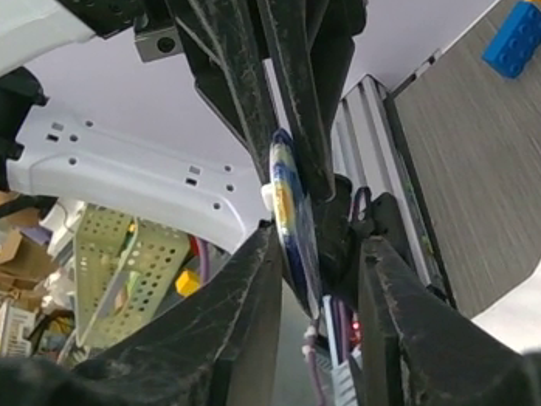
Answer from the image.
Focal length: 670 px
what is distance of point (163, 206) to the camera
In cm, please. About 51.2 cm.
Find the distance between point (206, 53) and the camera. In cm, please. About 21.4 cm.
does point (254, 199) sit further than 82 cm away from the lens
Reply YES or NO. NO.
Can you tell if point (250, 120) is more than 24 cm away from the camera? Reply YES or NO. NO.
